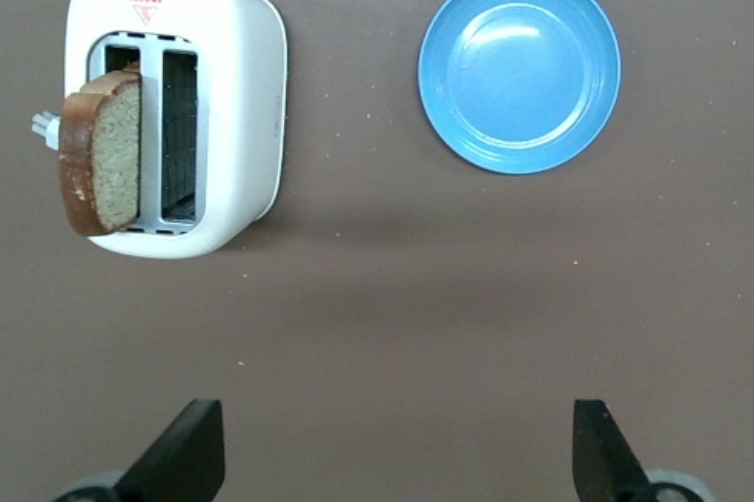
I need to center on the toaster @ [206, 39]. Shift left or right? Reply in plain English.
The lateral correction needed for the toaster @ [206, 39] is to the left.

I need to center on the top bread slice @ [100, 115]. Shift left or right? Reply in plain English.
The lateral correction needed for the top bread slice @ [100, 115] is to the left.

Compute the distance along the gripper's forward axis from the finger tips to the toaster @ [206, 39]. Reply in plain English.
The fingertips would draw level with the toaster @ [206, 39] after a forward move of 11.1 inches.

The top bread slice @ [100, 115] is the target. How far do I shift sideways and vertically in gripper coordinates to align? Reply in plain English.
The in-plane displacement from the gripper axis to the top bread slice @ [100, 115] amounts to 8.1 inches to the left and 3.5 inches up.

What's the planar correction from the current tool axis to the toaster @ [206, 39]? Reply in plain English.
To line the gripper up with the toaster @ [206, 39] in its own frame, it should move 6.3 inches to the left and 5.8 inches up.

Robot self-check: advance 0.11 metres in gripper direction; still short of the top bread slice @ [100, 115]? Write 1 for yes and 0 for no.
1

